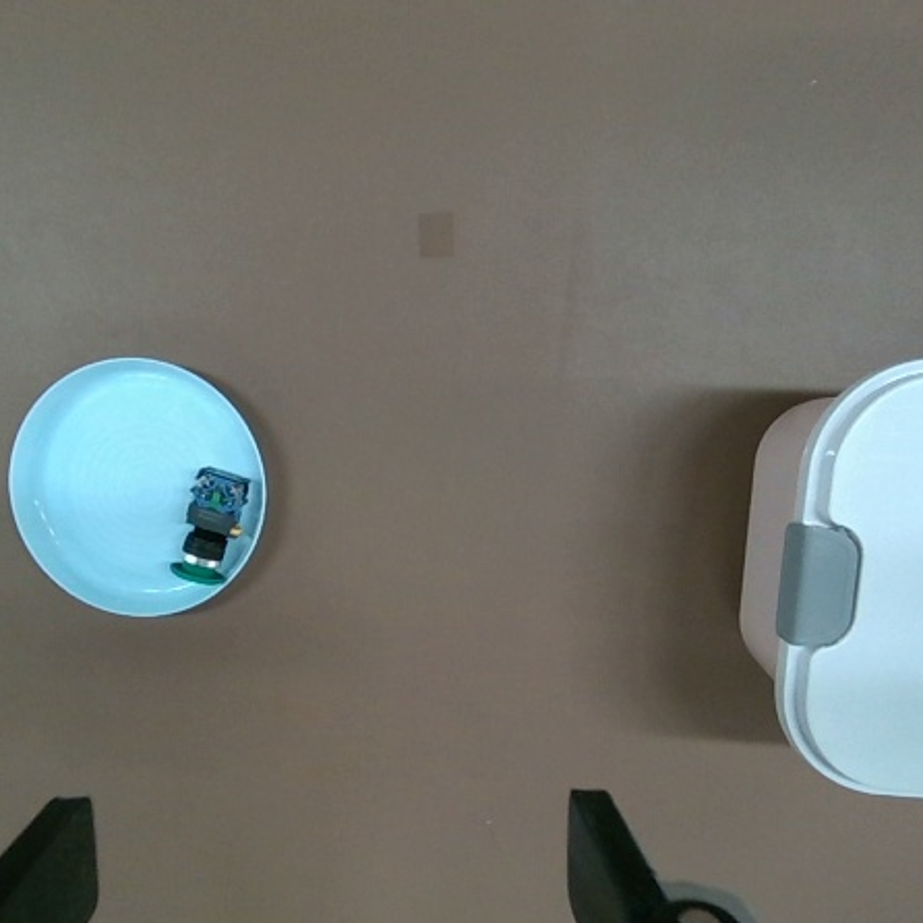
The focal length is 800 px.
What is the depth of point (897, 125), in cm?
52.2
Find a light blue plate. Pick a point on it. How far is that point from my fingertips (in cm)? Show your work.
Where the fingertips would meet: pixel (337, 809), depth ≈ 16.4 cm
Light blue plate: pixel (112, 445), depth ≈ 57.6 cm
Ahead = object depth − fingertip depth = 57.6 − 16.4 = 41.2 cm
Right of the fingertips ≈ -18.7 cm
Down from the fingertips ≈ -10.5 cm
Straight-line distance = √(ahead² + right² + down²) = √(41.2² + (-18.7)² + (-10.5)²) = 46.4 cm
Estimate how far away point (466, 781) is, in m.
0.603
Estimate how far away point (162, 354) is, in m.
0.568
